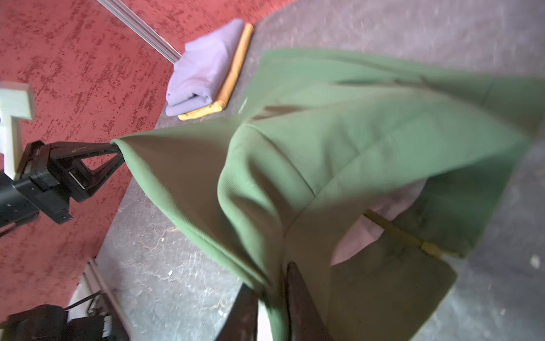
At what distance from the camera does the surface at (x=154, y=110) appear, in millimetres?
From the lens, the surface at (x=154, y=110) is about 737 millimetres away.

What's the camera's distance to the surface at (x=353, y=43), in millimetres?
Measured from the camera, the surface at (x=353, y=43) is 297 millimetres away.

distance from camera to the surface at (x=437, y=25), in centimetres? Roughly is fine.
The distance between the lens and the surface at (x=437, y=25) is 23 centimetres.

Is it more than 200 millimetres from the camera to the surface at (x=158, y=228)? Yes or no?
Yes

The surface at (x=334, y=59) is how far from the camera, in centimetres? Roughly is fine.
Measured from the camera, the surface at (x=334, y=59) is 29 centimetres away.

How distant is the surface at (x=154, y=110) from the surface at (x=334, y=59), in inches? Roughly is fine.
The segment joining the surface at (x=334, y=59) and the surface at (x=154, y=110) has a length of 28 inches.

